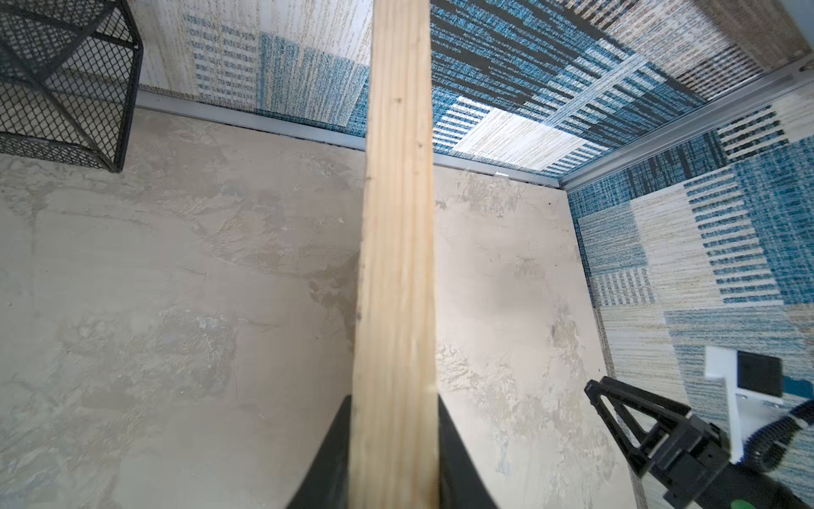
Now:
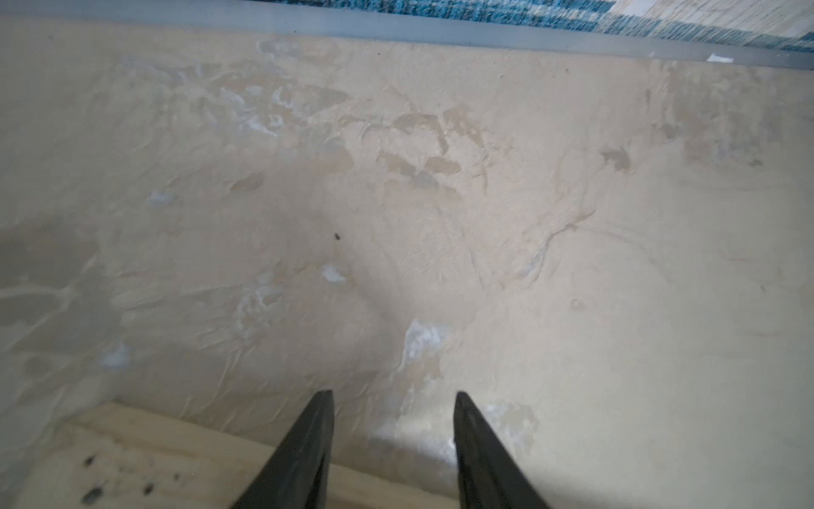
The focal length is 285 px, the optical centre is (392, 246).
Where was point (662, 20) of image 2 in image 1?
[475, 155]
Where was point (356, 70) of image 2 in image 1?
[352, 160]
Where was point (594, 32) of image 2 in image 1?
[447, 155]
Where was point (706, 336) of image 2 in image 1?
[463, 269]
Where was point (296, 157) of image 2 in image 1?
[331, 184]
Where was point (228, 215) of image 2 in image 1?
[311, 197]
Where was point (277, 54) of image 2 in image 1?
[328, 152]
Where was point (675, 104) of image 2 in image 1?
[470, 189]
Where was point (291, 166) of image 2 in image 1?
[329, 187]
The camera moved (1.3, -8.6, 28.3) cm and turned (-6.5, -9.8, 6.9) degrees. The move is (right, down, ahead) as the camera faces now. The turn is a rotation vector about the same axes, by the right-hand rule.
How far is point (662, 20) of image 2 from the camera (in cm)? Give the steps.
Same point in image 1: (475, 155)
Lens distortion: small, but non-square pixels can throw off triangulation
Depth by eye ≈ 23.4 cm
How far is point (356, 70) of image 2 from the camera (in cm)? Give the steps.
Same point in image 1: (352, 160)
Lens distortion: small, but non-square pixels can throw off triangulation
Depth by eye ≈ 14.2 cm
